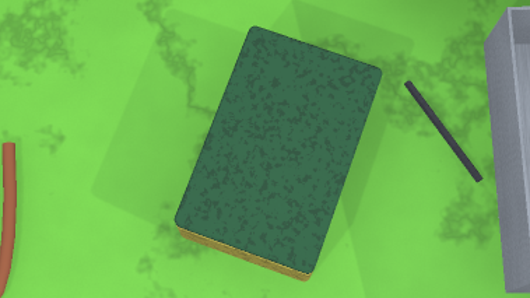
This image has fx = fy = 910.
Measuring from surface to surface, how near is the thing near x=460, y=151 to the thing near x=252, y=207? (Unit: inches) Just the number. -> 0.7
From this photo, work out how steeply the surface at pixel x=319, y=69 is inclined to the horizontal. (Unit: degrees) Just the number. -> 0
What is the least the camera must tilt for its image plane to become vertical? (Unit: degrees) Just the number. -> 75
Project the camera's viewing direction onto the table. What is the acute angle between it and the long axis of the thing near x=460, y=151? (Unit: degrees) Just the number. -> 36
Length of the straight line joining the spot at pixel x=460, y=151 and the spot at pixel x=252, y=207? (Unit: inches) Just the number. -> 4.6
